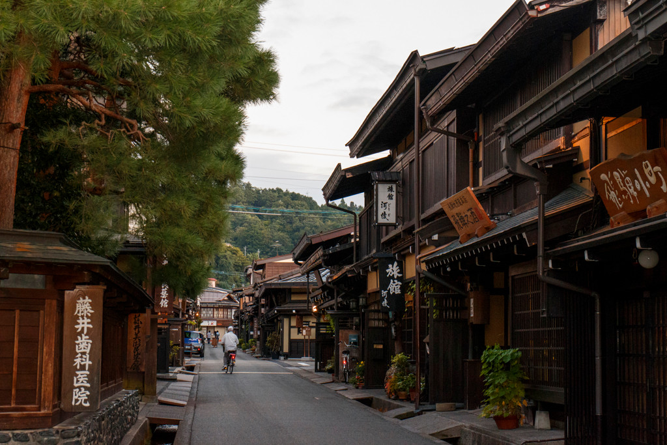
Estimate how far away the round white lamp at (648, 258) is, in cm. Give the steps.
Edge pixels: (637, 258), (659, 258)
Actual size ≈ 23.3 cm
Size in the image = 659 - 637 = 22 px
Focal length ≈ 710 px
Depth = focal length · actual size / size in the image = 710 · 23.3 / 22 = 752.0 cm
